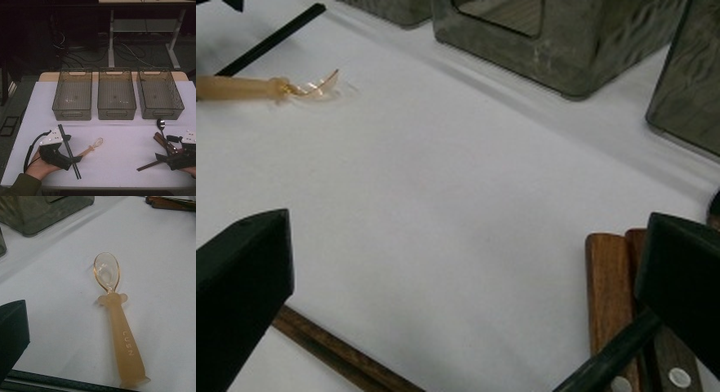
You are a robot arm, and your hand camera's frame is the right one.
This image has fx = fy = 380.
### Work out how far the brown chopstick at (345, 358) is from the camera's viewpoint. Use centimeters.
14.1 centimeters.

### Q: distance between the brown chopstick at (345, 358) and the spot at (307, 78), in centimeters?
23.7 centimeters.

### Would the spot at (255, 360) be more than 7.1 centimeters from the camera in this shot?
Yes.

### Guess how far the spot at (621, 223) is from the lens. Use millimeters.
177 millimeters.

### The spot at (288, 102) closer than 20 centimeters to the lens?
No.

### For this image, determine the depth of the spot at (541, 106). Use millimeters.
242 millimeters.

